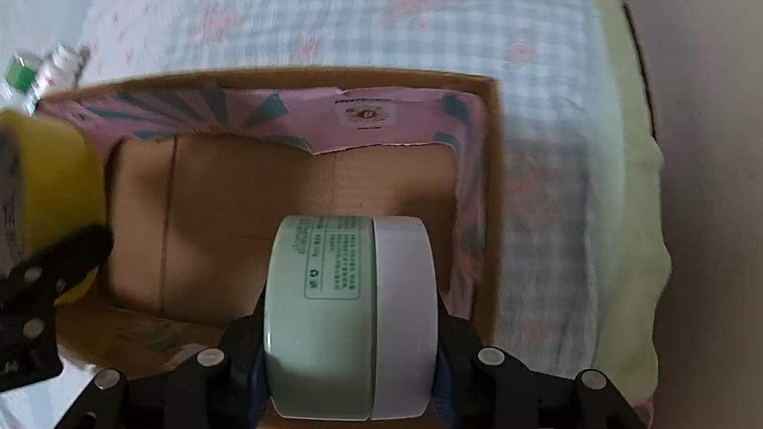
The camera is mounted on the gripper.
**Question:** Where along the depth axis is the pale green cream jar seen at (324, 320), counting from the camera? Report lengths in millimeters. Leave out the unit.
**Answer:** 87

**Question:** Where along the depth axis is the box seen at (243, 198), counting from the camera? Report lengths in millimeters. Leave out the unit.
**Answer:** 248

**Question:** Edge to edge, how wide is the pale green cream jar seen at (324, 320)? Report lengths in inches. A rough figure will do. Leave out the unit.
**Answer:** 2

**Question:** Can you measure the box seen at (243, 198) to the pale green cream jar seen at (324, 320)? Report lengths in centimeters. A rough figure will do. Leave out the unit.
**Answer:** 18

